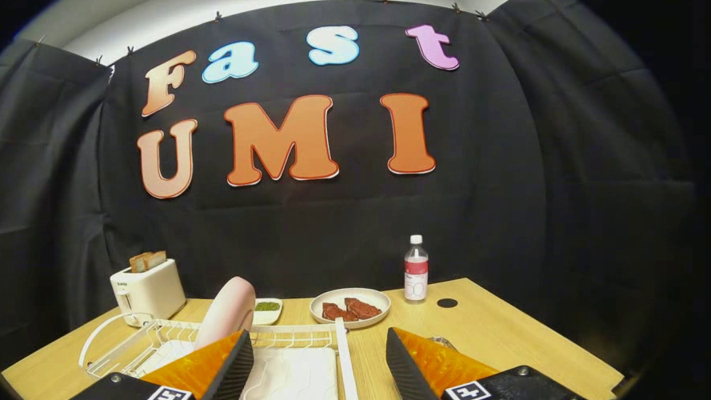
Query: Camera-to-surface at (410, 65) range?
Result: approx. 0.773 metres
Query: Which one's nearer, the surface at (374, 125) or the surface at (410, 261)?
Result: the surface at (410, 261)
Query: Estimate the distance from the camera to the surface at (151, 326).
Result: approx. 0.320 metres
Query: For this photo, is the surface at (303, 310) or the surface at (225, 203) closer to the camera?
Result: the surface at (303, 310)
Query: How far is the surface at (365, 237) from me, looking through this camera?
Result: approx. 0.758 metres
